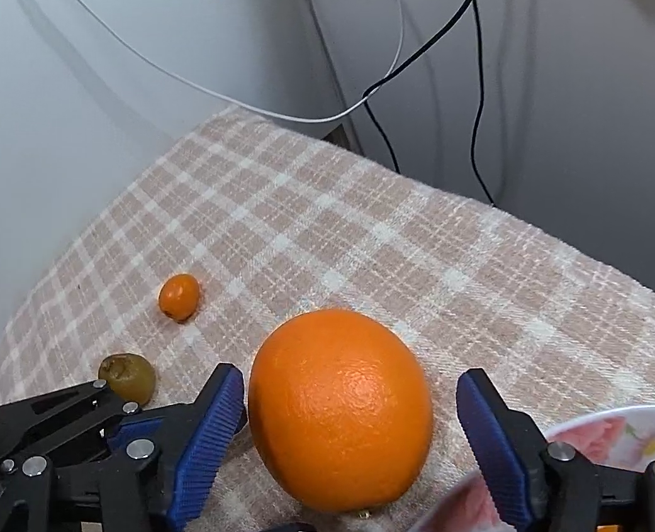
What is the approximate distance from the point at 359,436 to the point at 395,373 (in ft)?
0.076

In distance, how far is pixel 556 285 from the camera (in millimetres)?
163

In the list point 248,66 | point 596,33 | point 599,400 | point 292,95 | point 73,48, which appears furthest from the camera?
point 292,95

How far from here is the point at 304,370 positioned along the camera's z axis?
0.114m

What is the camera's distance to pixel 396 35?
1.108 feet

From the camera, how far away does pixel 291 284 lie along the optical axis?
0.211 m

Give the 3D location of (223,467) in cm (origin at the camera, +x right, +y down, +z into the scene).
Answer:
(-5.1, 9.5, 16.3)

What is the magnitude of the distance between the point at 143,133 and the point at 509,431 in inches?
15.24

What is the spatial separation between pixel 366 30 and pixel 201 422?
1.328 feet

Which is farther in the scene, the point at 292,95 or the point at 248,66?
the point at 292,95

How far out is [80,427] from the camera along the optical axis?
0.121 m

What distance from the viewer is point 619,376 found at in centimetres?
12.8

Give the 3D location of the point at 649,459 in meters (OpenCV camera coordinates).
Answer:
(0.112, 0.068, 0.088)

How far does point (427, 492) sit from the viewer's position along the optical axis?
0.131 m

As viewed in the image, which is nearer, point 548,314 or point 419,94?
point 548,314

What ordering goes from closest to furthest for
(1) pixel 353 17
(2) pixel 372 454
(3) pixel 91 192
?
(2) pixel 372 454 → (3) pixel 91 192 → (1) pixel 353 17

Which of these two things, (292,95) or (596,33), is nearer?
(596,33)

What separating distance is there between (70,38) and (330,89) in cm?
33.3

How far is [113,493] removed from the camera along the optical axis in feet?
0.188

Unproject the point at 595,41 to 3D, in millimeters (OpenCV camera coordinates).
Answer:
(188, -163, 192)

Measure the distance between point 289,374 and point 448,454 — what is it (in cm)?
7.7

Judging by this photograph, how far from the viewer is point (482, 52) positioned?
281 mm

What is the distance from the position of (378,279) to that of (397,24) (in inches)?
11.00
